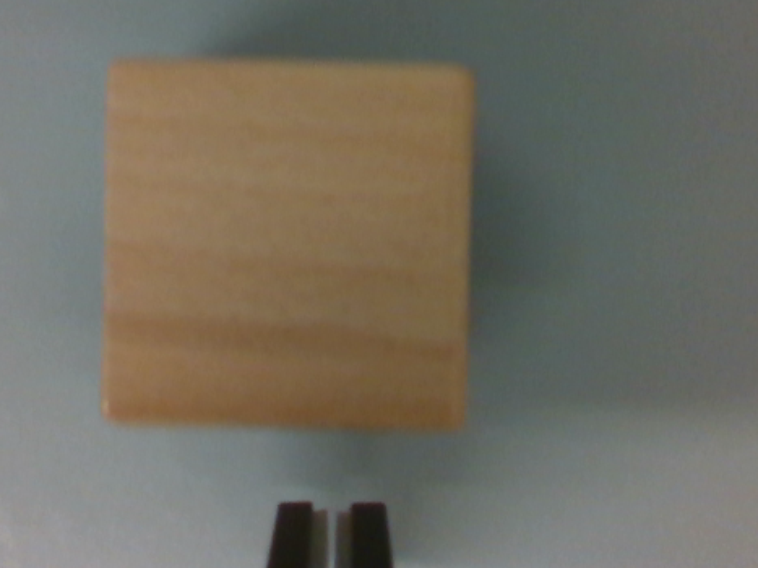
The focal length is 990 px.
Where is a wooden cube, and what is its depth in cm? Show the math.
Location: (286, 198)
Edge pixels: (283, 424), (291, 62)
Apparent span = sqrt((291 - 283)^2 + (424 - 62)^2) = 362 px
True span: about 4.3 cm
Depth = focal length * true span / apparent span = 990 * 4.3 / 362 = 11.8 cm
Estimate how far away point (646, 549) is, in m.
0.16
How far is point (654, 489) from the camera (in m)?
0.16
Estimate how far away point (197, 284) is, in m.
0.12
